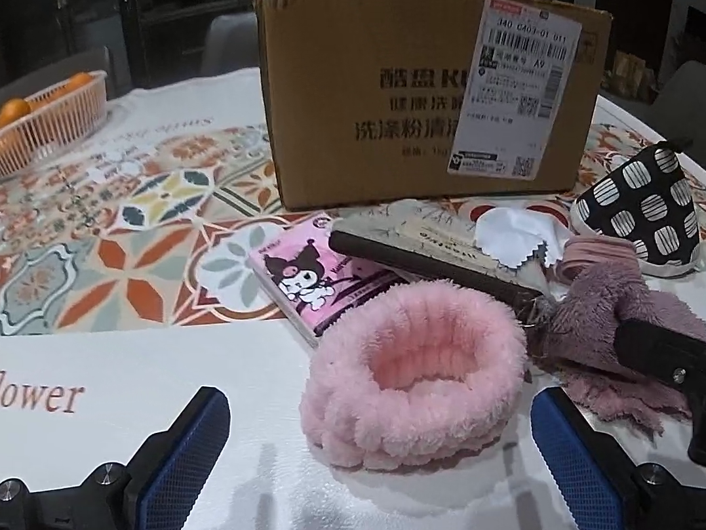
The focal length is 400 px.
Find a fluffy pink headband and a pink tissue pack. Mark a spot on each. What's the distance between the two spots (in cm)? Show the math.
Fluffy pink headband: pixel (415, 377), depth ≈ 14.5 cm
Pink tissue pack: pixel (313, 282), depth ≈ 18.2 cm
Offset across the image ≈ 5.6 cm
Depth offset = 18.2 - 14.5 = 3.7 cm
Distance = sqrt(offset across the image^2 + depth offset^2) = sqrt(5.6^2 + 3.7^2) = 6.7 cm
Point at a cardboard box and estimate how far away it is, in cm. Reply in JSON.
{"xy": [343, 48], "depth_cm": 19.9}
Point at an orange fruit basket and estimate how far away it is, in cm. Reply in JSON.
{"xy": [69, 111], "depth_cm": 38.7}
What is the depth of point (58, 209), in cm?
29.3
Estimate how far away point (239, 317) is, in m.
0.20
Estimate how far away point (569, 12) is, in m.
0.20
